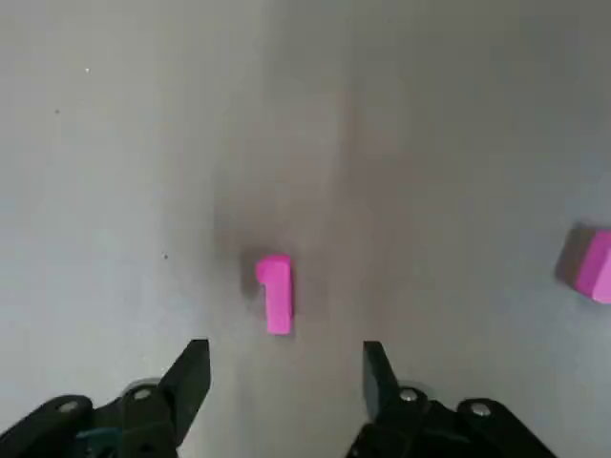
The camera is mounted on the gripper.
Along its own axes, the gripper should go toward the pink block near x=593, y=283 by 14.3 cm to the right and 2.5 cm up.
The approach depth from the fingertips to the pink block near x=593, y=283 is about 2.4 cm.
